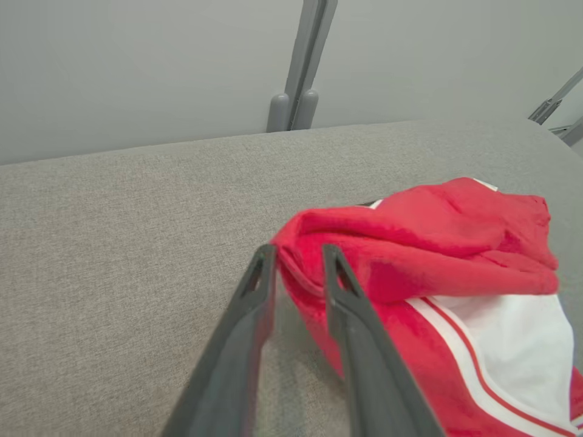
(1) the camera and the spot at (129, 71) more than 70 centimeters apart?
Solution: No.
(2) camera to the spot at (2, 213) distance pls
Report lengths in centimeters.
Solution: Approx. 22.2 centimeters.
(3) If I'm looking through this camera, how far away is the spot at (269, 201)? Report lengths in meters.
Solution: Approx. 0.271 meters.
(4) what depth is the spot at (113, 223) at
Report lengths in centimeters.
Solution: Approx. 23.1 centimeters.
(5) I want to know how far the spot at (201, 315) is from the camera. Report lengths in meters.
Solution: Approx. 0.201 meters.
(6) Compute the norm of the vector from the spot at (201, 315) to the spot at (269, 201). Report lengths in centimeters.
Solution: Approx. 11.3 centimeters.
